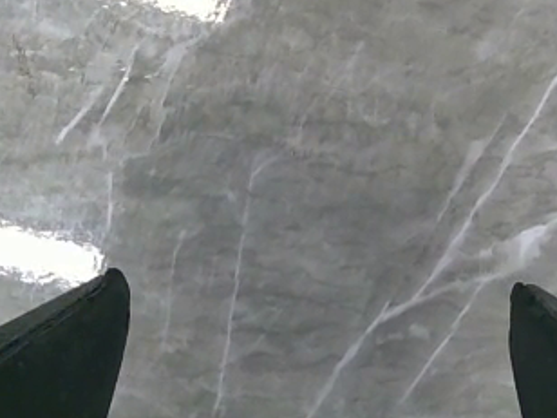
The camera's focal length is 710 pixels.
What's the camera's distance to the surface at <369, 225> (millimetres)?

Roughly 263 mm.

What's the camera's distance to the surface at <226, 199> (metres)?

Approximately 0.255 m.

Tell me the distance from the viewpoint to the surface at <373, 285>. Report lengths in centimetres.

Around 26.8 cm.

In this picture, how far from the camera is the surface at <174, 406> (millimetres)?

Around 267 mm.

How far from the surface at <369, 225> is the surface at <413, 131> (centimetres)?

3.8 cm or so.

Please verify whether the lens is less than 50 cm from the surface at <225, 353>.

yes

